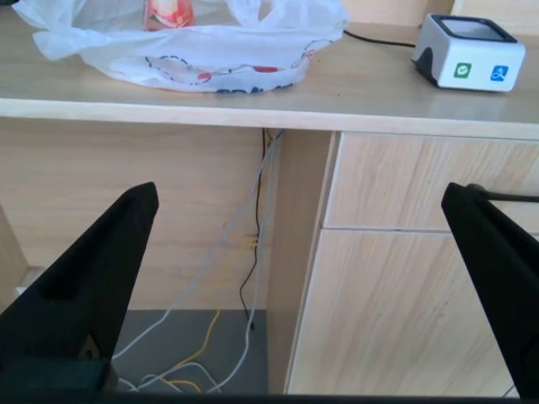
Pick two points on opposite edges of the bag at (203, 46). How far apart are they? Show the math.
True size ≈ 29.0 cm
Edges: (36, 46), (326, 46)
Size in pixels = 326 - 36 = 290 px
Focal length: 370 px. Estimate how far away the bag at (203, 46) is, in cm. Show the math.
Depth = focal length * true size / size in pixels = 370 * 29.0 / 290 = 37.0 cm
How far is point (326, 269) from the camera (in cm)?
50.9
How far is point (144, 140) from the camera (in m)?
0.881
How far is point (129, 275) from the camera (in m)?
0.106
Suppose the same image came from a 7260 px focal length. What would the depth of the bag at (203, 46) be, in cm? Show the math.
Depth = focal length * true size / size in pixels = 7260 * 29.0 / 290 = 726.0 cm
